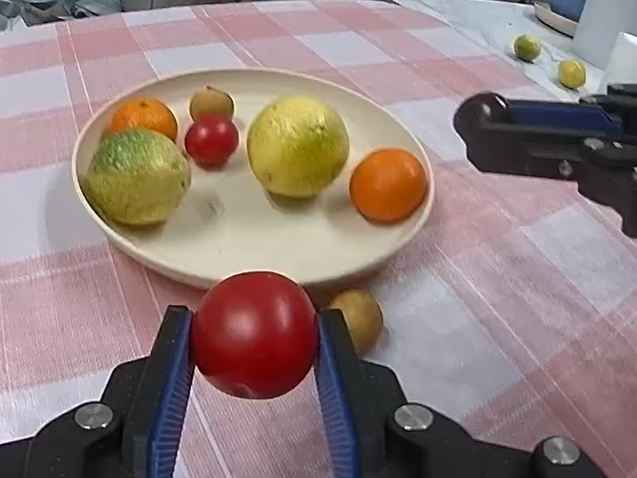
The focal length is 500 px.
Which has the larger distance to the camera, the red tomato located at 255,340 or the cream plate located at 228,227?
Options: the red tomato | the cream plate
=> the cream plate
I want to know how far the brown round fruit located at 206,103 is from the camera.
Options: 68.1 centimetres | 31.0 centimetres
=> 31.0 centimetres
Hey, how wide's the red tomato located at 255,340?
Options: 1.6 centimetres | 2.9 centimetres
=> 2.9 centimetres
